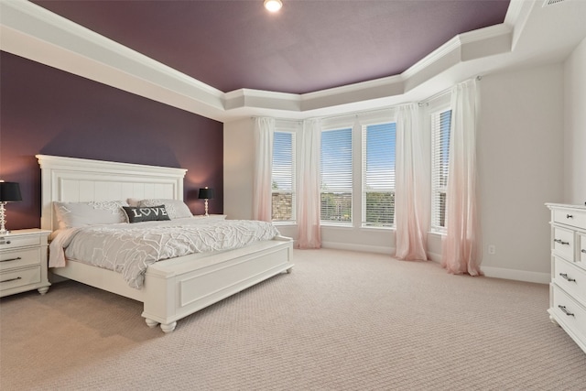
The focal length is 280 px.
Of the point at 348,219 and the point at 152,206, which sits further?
the point at 348,219

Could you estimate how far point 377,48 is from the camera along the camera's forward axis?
346 centimetres

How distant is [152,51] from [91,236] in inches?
93.4

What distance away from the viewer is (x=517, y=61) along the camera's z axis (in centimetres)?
321

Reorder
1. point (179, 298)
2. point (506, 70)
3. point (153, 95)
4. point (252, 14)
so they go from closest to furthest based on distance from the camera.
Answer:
point (179, 298), point (252, 14), point (506, 70), point (153, 95)

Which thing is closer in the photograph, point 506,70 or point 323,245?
point 506,70

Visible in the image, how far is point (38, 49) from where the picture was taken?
2.96m

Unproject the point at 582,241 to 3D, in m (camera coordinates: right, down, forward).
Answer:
(1.95, 0.31, 1.85)

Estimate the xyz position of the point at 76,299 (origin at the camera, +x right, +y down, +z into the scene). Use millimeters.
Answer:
(-2212, 1066, 2812)

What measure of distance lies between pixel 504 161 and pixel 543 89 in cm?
91

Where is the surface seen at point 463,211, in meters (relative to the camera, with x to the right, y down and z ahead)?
(2.30, 0.22, 3.71)

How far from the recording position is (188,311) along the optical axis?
2279mm

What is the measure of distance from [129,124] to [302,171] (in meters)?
3.04

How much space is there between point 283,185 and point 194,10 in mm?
3485

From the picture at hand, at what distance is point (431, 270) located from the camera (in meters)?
3.90

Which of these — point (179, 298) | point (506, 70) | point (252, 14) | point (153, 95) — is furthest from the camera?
point (153, 95)

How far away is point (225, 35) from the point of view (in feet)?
10.3

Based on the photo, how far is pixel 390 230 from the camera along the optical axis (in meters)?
4.95

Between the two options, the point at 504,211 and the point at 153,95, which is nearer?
the point at 504,211

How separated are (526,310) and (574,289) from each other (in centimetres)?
74

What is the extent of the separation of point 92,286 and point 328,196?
4030 millimetres

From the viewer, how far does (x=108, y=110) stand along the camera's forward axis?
12.9ft

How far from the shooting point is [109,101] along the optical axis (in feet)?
12.9
